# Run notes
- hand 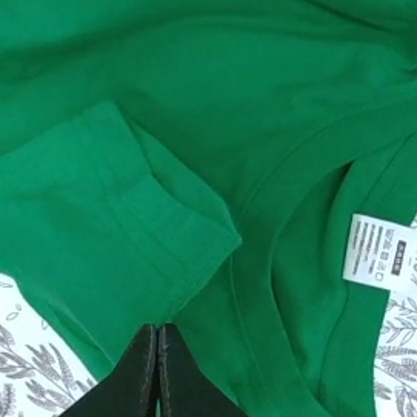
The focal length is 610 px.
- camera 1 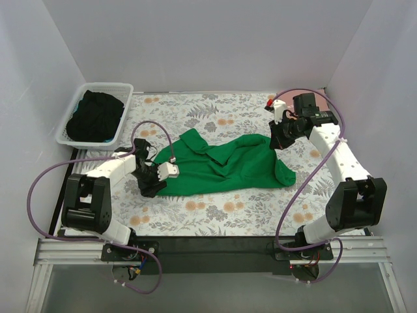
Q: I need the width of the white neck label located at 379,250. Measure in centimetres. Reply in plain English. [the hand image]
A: Measured across, the white neck label located at 379,250 comes to 3.0 cm.
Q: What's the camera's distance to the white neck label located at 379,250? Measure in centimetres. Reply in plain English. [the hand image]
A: The white neck label located at 379,250 appears at a camera distance of 28.0 cm.
